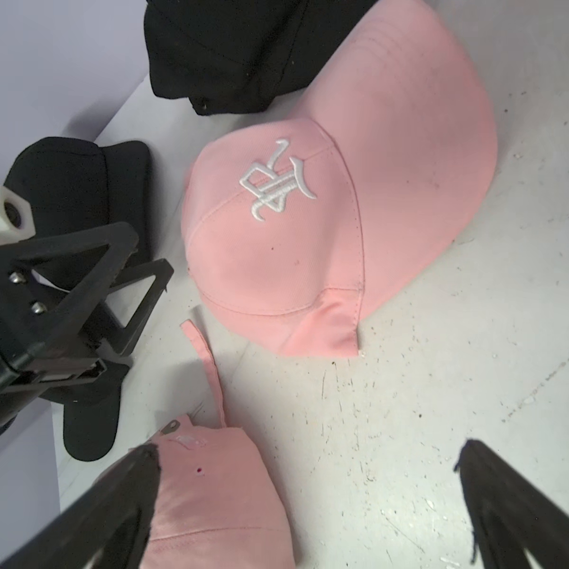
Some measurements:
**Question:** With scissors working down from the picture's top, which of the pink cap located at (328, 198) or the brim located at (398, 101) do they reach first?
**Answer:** the brim

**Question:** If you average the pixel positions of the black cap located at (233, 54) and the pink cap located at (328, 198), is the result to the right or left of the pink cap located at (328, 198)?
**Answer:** left

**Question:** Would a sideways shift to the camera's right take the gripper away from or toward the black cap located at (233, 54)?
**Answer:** away from

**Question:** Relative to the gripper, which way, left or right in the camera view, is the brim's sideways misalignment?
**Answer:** right

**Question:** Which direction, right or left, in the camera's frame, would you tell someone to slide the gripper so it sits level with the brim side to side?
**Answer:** right

